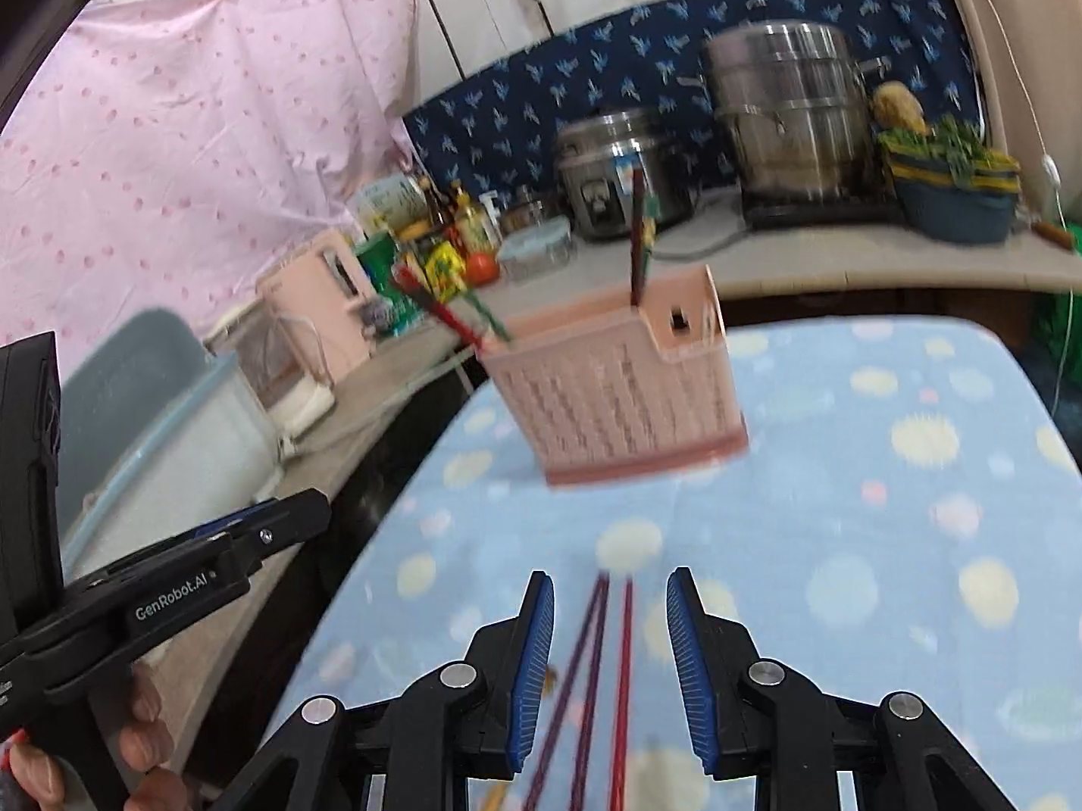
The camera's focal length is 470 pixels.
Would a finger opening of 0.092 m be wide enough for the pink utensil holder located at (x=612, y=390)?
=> Nope
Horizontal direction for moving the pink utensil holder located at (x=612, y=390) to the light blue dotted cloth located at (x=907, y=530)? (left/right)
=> right
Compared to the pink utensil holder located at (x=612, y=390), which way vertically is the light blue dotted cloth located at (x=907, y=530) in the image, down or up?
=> down
